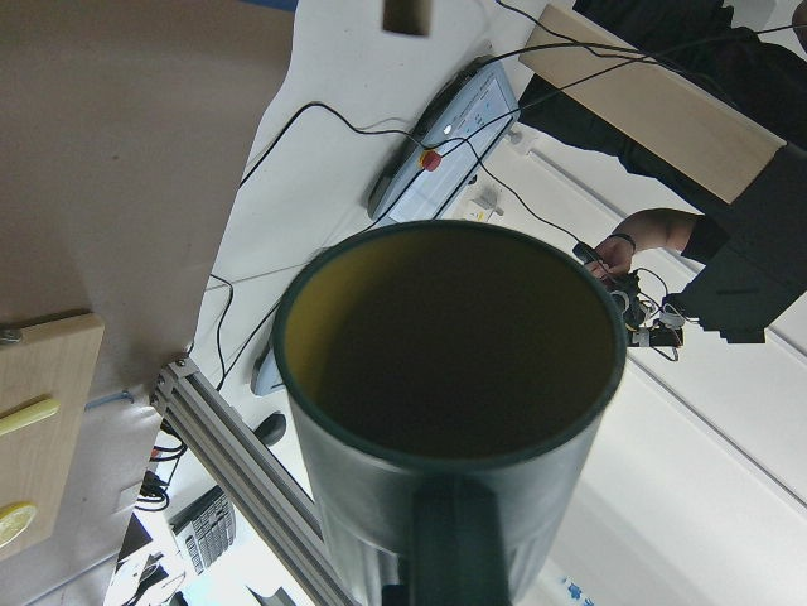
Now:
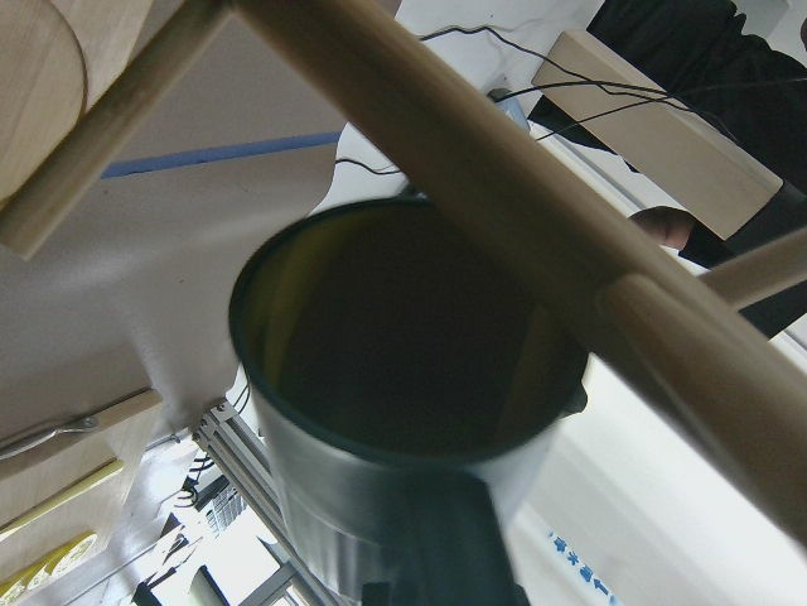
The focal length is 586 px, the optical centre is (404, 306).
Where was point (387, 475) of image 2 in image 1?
on the gripper
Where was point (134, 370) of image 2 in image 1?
[66, 279]
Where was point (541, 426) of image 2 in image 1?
on the gripper
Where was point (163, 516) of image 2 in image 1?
[124, 513]
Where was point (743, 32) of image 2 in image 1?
[732, 25]
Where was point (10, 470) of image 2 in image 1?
out of view
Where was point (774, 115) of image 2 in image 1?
[770, 98]
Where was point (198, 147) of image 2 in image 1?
out of view
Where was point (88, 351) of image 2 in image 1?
[2, 226]
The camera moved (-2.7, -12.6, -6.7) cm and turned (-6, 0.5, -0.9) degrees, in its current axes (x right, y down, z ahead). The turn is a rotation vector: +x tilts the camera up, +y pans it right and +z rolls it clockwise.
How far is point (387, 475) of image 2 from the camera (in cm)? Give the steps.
In image 1: it moves with the camera, so can't triangulate
Depth ≈ 10.7 cm
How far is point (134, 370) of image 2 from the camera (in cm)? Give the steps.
In image 1: (66, 279)
Lens distortion: small
Without the rotation = (66, 279) rotated by (6, -0.5, 0.9) degrees = (56, 211)
Disparity in y = 211 - 370 = -159 px
Pixels from centre = 211 - 306 = -95 px
Depth = (focal length × move down - pixels from centre × move ahead) / disparity = (586 × (-12.6) - (-95) × (-6.7)) / (-159) = (-7383.6 - 636.5) / (-159) = -8020.1 / (-159) = 50.4 cm
